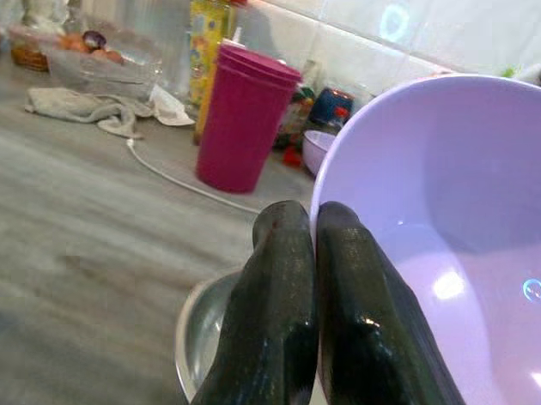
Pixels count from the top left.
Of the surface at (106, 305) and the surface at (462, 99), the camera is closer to the surface at (462, 99).
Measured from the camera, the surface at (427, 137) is 5.0 in away.
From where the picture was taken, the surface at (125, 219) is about 12.3 in away.
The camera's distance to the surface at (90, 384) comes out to 7.0 in.
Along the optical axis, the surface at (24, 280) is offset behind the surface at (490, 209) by 3.2 in.
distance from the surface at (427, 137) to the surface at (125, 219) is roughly 10.5 in
